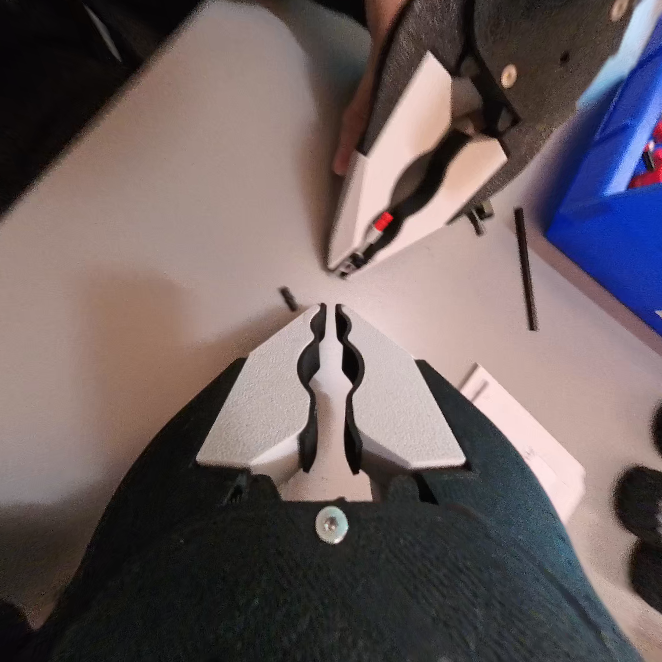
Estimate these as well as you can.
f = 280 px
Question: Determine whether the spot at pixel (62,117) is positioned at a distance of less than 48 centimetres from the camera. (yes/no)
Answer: yes

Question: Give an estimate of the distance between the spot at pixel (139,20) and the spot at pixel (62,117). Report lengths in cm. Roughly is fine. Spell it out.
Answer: eight centimetres

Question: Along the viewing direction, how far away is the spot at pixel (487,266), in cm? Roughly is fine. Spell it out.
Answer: twenty-one centimetres

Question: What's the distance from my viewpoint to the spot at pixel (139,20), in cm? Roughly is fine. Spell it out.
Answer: nineteen centimetres

